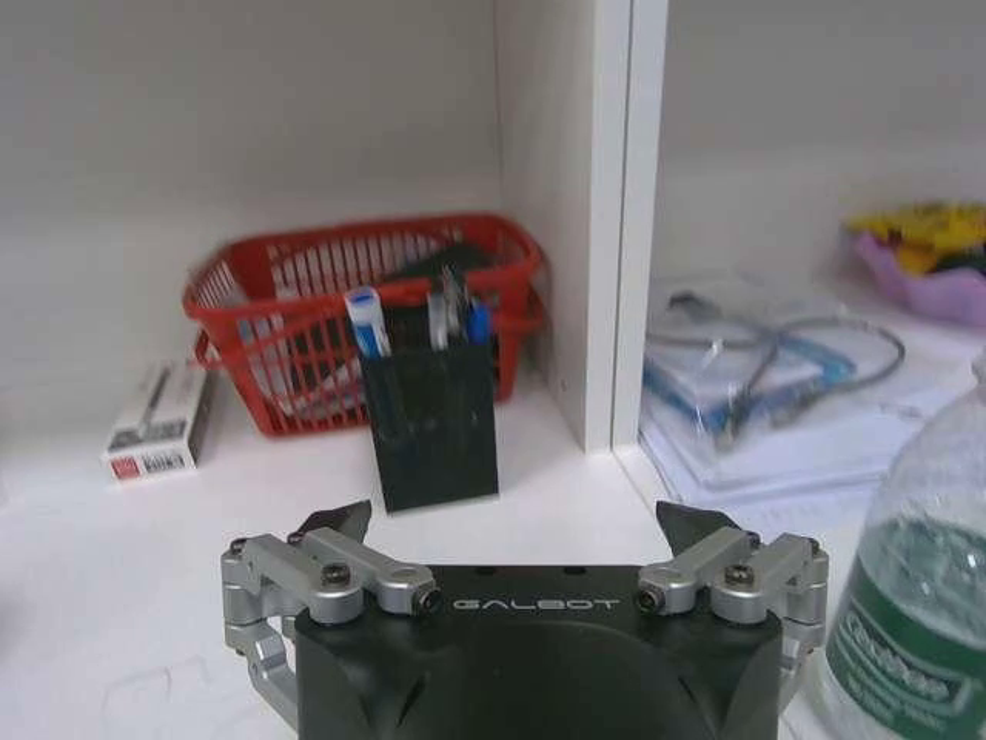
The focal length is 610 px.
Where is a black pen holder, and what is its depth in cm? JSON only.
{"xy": [429, 424], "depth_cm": 34.5}
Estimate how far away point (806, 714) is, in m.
0.25
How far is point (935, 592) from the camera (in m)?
0.18
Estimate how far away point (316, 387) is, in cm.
42.5
